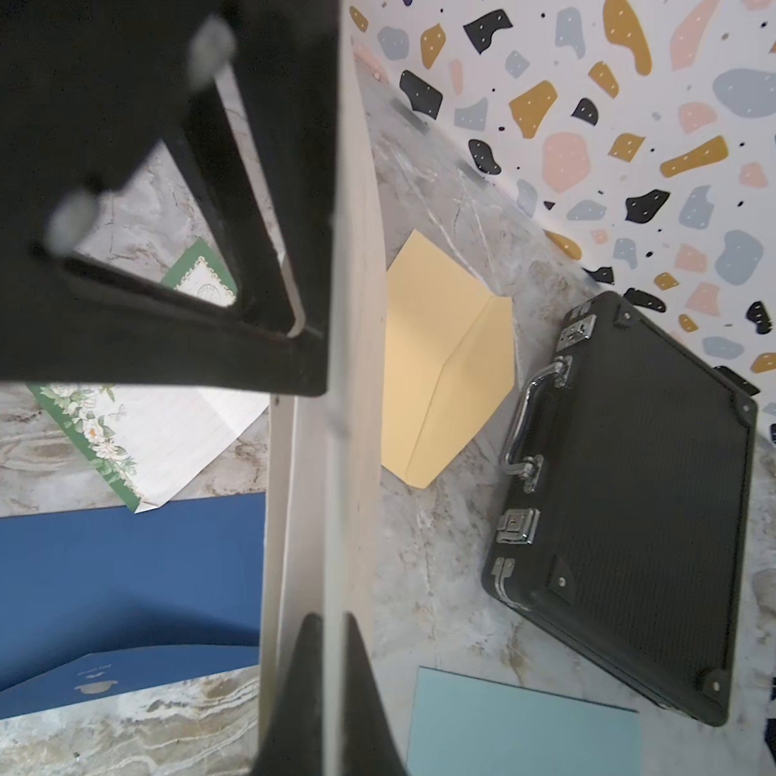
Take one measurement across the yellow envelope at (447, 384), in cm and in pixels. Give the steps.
Real size ≈ 20.6 cm
Opposite edges: (445, 467), (452, 259)
Apparent size = √((452 - 445)² + (467 - 259)²) = 208 px
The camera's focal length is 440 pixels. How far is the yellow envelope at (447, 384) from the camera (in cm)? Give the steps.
Depth = focal length · real size / apparent size = 440 · 20.6 / 208 = 43.6 cm
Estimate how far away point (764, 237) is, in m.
0.417
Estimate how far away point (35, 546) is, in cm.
29.0
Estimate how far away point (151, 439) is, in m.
0.328
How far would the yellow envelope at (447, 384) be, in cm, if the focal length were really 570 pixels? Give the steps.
Depth = focal length · real size / apparent size = 570 · 20.6 / 208 = 56.5 cm
